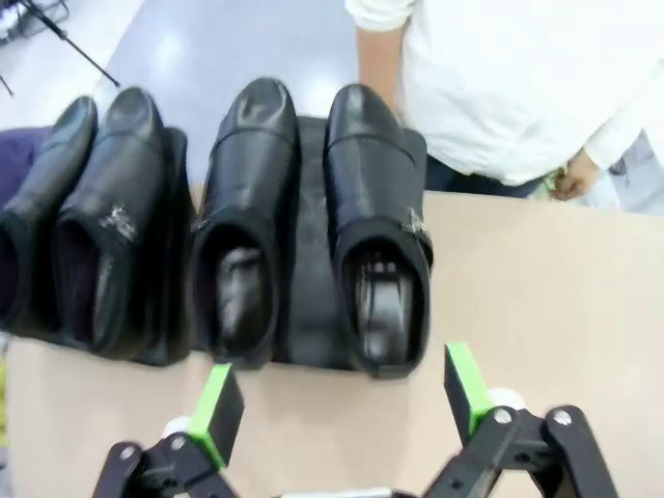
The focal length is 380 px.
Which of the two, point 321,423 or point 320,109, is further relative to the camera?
point 320,109

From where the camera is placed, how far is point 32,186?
0.913 ft

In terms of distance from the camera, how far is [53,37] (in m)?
1.798

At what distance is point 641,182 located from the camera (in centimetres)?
151.5

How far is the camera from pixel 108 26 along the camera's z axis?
5.962 feet

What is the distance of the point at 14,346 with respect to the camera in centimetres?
38.4

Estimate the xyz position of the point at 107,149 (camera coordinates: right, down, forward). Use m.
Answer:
(-0.209, -0.097, 0.298)

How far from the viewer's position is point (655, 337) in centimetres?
42.4

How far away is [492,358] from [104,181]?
0.450 meters

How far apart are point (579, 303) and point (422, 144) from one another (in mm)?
311

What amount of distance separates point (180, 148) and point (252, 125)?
102 millimetres

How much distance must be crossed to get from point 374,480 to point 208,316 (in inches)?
10.45

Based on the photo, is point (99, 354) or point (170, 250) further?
point (170, 250)

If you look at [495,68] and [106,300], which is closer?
[106,300]

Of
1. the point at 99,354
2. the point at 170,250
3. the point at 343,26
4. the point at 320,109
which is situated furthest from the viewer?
the point at 343,26

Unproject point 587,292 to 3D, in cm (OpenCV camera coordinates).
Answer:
(35.6, 5.2, 44.3)

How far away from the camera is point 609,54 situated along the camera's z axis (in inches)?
12.56

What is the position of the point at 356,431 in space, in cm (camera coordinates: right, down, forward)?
(2.6, 19.4, 38.4)

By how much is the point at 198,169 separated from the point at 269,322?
53.86 inches

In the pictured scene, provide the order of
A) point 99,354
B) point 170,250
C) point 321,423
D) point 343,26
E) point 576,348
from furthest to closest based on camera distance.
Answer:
point 343,26
point 576,348
point 321,423
point 170,250
point 99,354

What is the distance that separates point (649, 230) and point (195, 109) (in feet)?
5.712

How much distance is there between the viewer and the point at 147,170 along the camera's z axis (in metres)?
0.308

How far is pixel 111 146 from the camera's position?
0.982 ft
